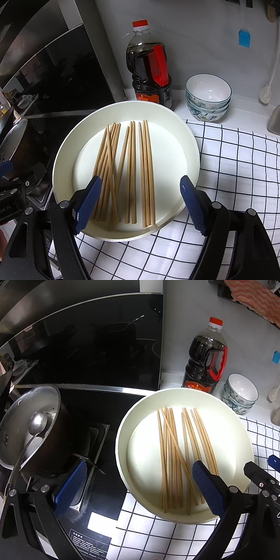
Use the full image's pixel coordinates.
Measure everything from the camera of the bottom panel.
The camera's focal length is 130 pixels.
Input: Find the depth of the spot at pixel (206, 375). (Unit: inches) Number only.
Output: 11.4
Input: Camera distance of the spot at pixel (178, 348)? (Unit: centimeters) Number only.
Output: 35.0
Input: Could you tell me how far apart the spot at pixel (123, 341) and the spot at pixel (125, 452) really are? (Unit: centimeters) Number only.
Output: 26.4
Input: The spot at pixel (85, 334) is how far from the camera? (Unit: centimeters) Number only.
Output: 28.5
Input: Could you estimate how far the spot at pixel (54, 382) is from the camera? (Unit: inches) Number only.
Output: 18.3
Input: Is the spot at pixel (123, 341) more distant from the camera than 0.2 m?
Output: yes
